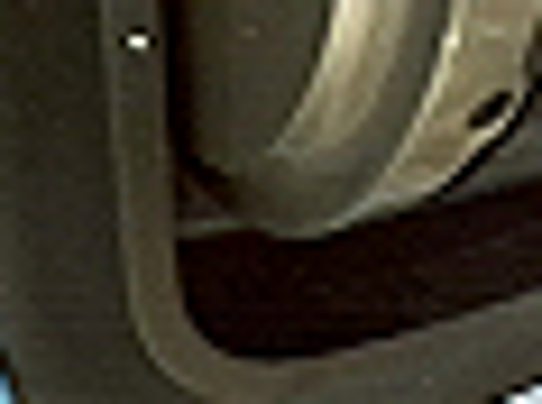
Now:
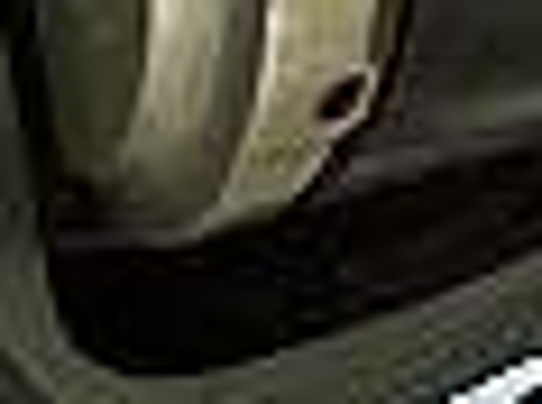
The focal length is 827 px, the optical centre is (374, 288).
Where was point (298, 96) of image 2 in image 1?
[456, 106]
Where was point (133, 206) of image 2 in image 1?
[264, 198]
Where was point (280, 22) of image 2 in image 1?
[456, 38]
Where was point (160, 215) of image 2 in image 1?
[295, 208]
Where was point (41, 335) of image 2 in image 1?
[167, 313]
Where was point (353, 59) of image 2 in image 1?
[510, 73]
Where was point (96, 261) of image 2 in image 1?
[196, 246]
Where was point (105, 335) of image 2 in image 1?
[212, 316]
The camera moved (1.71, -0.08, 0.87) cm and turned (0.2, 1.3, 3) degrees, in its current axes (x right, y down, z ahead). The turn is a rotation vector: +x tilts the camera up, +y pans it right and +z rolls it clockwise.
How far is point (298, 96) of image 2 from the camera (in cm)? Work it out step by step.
In image 1: (456, 106)
Lens distortion: small
Corrected for the turn = (456, 106) rotated by (-0.2, -1.3, -3) degrees = (428, 106)
Shift in x = 428 − 298 = 130 px
Pixels from centre = 428 − 374 = 54 px
Depth = (focal length × move right − pixels from centre × move ahead) ÷ shift = (827 × 1.71 − 54 × 0.87) ÷ 130 = (1414.17 − 46.98) ÷ 130 = 1367.19 ÷ 130 = 10.5 cm
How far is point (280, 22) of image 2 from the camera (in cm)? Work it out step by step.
In image 1: (456, 38)
Lens distortion: small
Corrected for the turn = (456, 38) rotated by (-0.2, -1.3, -3) degrees = (424, 38)
Shift in x = 424 − 280 = 144 px
Pixels from centre = 424 − 374 = 50 px
Depth = (focal length × move right − pixels from centre × move ahead) ÷ shift = (827 × 1.71 − 50 × 0.87) ÷ 144 = (1414.17 − 43.5) ÷ 144 = 1370.67 ÷ 144 = 9.5 cm
